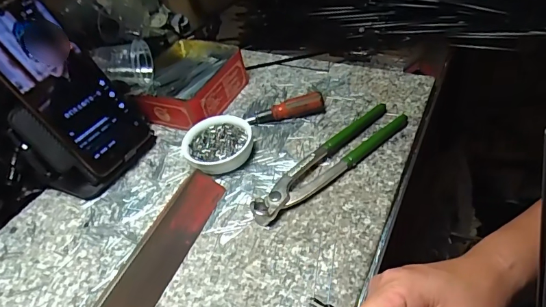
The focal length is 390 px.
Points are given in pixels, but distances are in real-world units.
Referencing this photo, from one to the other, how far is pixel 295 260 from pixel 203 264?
81 mm

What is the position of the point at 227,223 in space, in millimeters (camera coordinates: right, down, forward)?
(-41, 66, 378)

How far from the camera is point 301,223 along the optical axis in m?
0.361

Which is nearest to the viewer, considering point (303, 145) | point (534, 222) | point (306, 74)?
point (534, 222)

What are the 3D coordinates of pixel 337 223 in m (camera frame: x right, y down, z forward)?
(0.060, 0.064, 0.354)

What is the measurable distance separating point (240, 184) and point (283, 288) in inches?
5.11

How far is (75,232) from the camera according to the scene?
40.9cm

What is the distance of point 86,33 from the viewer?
2.069ft

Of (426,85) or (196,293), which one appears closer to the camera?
(196,293)

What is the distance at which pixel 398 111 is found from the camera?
451mm

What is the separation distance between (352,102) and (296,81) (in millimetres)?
91

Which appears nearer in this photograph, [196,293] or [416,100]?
[196,293]

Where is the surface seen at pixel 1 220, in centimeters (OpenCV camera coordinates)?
(-26.2, 6.7, 42.7)

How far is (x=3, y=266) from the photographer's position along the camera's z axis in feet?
1.291

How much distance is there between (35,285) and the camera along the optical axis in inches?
14.64

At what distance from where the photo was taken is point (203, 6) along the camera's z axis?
743mm

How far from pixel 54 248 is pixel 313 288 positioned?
24.9cm

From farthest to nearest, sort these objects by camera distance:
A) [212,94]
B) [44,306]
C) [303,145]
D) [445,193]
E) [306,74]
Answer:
[445,193]
[306,74]
[212,94]
[303,145]
[44,306]

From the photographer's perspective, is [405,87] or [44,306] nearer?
[44,306]

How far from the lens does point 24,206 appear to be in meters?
0.448

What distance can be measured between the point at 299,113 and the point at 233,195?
13.1 cm

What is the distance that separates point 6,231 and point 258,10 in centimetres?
43.9

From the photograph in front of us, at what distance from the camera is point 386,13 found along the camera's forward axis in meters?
0.573
